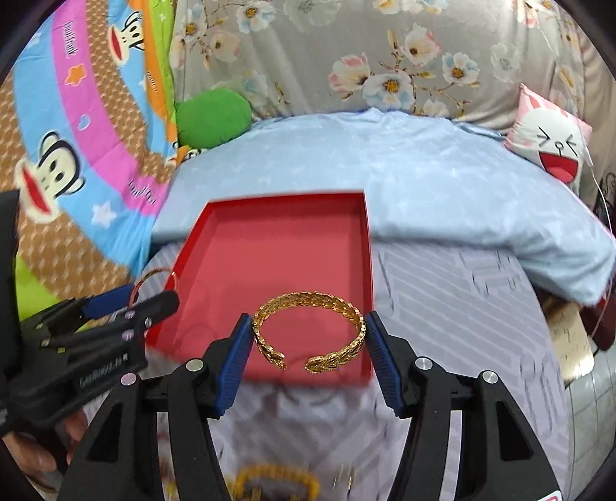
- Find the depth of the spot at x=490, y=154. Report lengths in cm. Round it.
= 55
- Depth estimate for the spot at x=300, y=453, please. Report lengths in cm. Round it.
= 16
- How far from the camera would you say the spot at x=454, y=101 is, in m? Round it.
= 0.71
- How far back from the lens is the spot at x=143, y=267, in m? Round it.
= 0.40
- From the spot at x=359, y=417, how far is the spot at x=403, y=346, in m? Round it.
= 0.15
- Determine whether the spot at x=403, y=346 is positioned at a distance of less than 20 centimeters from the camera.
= Yes
